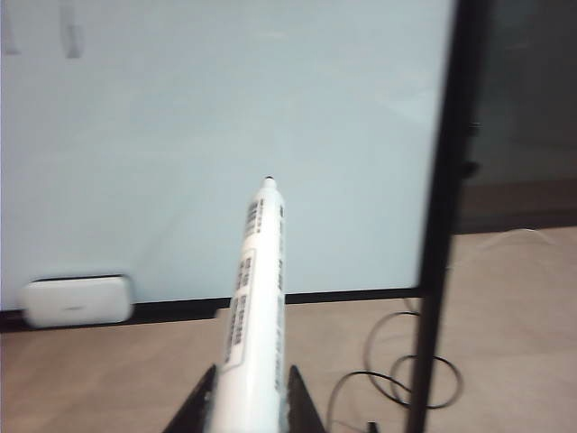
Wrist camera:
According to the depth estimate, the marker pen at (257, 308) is 0.104m from the camera.
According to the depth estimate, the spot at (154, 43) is 0.442m from the camera.
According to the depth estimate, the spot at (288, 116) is 0.478m from the camera.
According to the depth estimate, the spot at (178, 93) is 0.462m from the camera.
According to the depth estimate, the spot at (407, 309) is 1.656m from the camera.
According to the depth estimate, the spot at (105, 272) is 0.541m from the camera.
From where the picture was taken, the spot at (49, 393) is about 1.328m away.
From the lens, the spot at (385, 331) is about 1.537m away.
